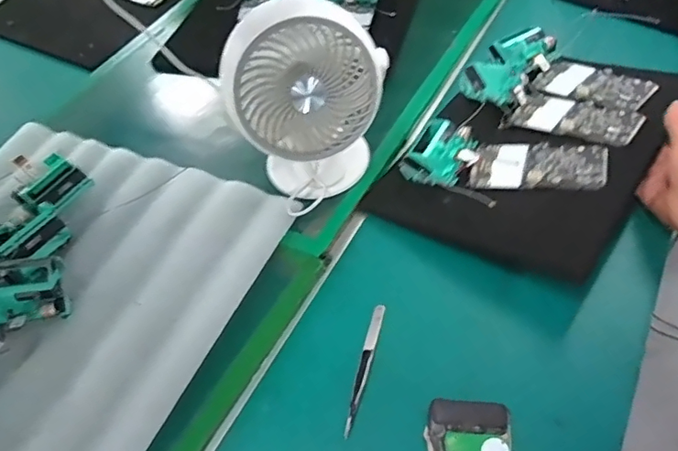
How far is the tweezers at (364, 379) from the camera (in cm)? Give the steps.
Edge pixels: (380, 304), (345, 439)
Actual size across the view ≈ 12.4 cm
Size in pixels = √((380 − 345)² + (439 − 304)²) = 139 px
Focal length ≈ 510 px
Distance = focal length × actual size / size in pixels = 510 × 12.4 / 139 = 45.5 cm
